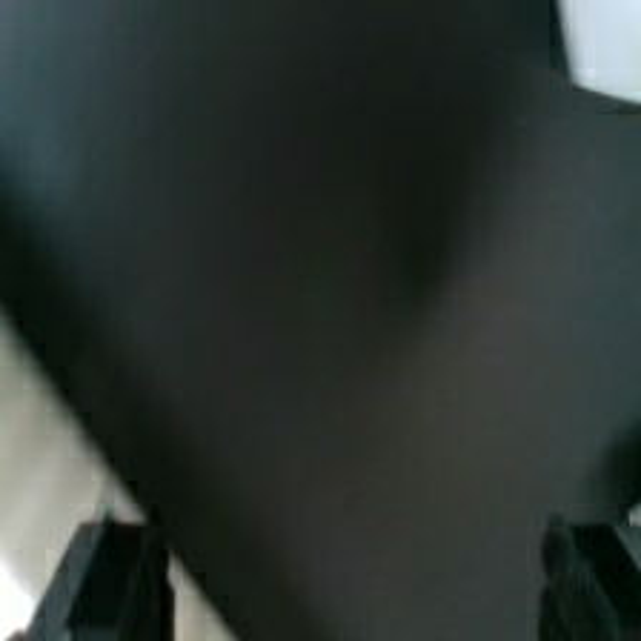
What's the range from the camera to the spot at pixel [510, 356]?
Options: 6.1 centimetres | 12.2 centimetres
12.2 centimetres
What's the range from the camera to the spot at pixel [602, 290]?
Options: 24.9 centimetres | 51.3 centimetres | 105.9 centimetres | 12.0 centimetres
12.0 centimetres
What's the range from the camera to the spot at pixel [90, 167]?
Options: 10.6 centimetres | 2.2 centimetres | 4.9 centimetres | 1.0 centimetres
10.6 centimetres
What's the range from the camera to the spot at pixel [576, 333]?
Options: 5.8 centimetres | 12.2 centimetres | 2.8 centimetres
12.2 centimetres
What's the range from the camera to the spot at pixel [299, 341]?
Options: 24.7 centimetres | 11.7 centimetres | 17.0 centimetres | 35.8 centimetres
11.7 centimetres
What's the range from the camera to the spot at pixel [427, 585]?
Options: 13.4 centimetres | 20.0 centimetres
13.4 centimetres
